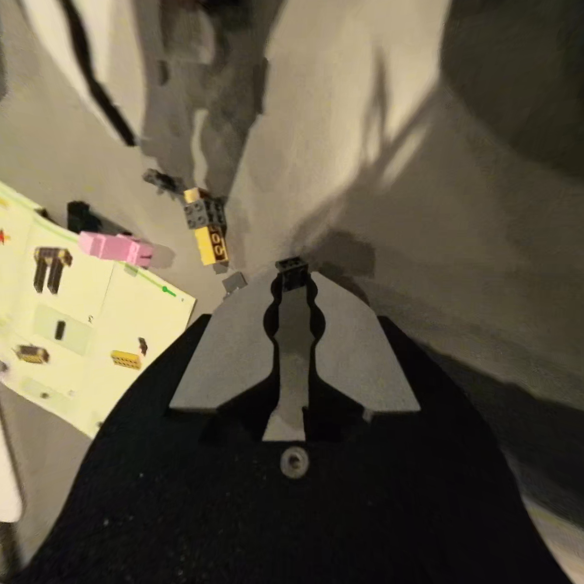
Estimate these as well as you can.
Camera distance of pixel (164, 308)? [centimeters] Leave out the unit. 19.4
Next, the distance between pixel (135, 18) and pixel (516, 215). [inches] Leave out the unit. 7.1
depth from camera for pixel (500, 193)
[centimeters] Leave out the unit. 12.3
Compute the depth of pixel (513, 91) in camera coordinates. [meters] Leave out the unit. 0.119
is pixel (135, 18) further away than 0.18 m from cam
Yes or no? no
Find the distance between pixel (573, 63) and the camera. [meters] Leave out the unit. 0.112
